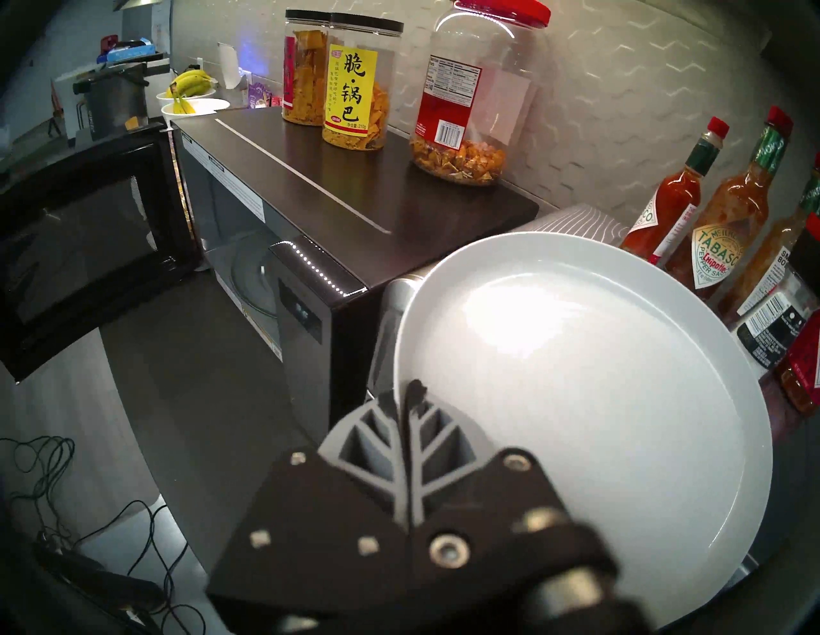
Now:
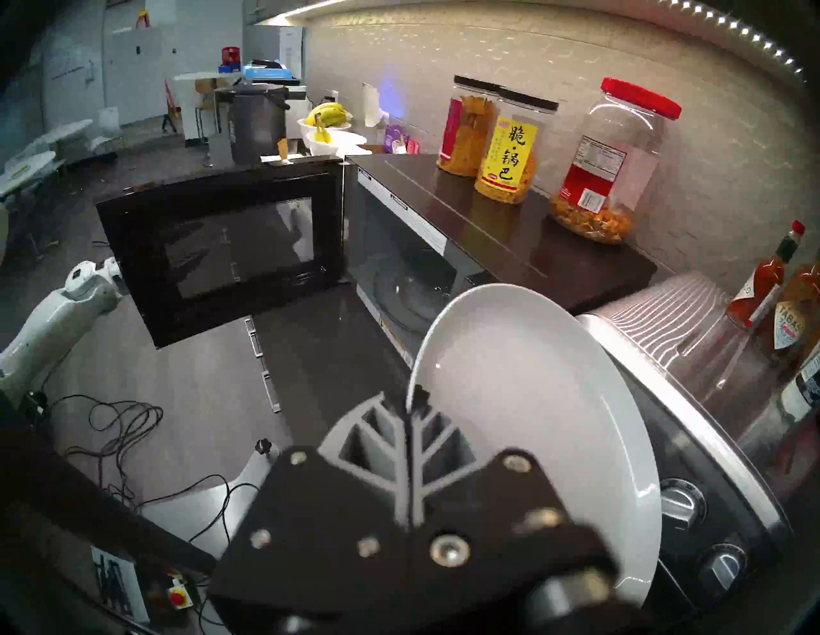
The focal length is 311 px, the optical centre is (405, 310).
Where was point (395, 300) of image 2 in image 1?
[258, 283]
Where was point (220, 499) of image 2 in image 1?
[145, 525]
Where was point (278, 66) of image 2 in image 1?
[142, 43]
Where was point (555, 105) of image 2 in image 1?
[399, 25]
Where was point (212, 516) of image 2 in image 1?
[143, 544]
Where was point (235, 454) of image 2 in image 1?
[148, 475]
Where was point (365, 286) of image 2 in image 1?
[223, 271]
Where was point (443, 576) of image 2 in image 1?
on the gripper
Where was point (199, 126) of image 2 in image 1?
[80, 122]
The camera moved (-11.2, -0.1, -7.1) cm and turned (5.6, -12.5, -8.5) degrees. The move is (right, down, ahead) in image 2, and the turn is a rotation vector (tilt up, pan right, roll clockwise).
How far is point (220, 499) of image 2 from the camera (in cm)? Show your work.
Same point in image 1: (145, 525)
Lens distortion: too large to triangulate
Depth by eye: about 100.1 cm
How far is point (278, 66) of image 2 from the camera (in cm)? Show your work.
Same point in image 1: (142, 43)
Lens distortion: too large to triangulate
Depth by eye: about 140.8 cm
